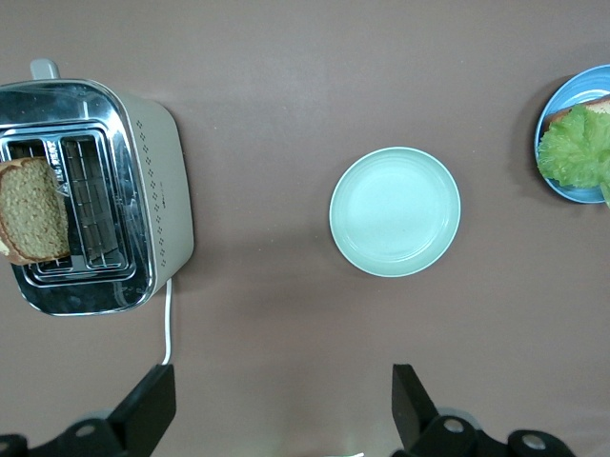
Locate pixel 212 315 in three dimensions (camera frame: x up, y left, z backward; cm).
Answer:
(-13.6, 15.7, -60.4)

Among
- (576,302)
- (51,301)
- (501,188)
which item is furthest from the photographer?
(576,302)

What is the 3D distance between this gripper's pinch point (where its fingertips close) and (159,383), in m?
0.053

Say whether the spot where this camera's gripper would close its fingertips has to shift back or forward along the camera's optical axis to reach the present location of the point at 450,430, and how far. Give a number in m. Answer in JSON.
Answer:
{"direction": "back", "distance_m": 0.063}

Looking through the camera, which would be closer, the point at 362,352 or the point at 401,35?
the point at 401,35

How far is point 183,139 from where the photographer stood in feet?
1.787

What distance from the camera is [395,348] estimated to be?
24.63 inches

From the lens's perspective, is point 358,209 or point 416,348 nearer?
point 358,209

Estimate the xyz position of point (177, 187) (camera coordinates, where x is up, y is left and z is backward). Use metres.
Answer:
(0.062, 0.177, -0.501)

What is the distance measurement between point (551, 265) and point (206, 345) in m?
0.586

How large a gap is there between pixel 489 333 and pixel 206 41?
642mm

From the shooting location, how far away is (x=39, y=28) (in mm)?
508

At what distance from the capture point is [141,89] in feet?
1.735

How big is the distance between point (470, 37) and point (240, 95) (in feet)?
1.122

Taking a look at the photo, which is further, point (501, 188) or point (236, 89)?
point (501, 188)

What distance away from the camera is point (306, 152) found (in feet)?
1.819

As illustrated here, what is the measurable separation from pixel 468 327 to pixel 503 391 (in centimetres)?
14.7

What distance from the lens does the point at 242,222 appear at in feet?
1.881

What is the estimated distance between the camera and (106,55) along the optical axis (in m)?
0.518

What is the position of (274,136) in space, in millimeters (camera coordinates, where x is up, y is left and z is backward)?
(143, 49, -548)

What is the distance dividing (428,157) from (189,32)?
0.385m

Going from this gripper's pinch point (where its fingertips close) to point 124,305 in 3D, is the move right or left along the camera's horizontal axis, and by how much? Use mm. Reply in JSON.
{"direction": "left", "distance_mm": 195}

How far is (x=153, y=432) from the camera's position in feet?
0.429

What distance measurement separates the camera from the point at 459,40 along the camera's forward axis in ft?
1.732

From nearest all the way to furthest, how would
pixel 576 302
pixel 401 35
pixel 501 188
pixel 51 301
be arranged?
1. pixel 51 301
2. pixel 401 35
3. pixel 501 188
4. pixel 576 302

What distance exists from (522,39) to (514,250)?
1.042ft

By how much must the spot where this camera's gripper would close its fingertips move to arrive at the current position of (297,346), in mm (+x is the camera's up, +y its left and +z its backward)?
(-128, 7, -455)
